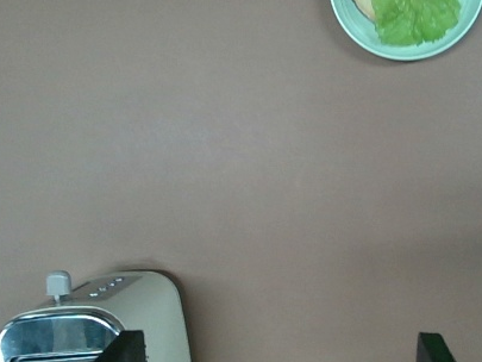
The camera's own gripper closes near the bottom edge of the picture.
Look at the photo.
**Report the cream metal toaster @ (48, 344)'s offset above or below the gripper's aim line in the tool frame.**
Down 0.133 metres.

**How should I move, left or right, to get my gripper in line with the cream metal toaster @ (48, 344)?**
Left.

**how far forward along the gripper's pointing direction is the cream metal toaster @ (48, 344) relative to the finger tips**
0.309 metres.

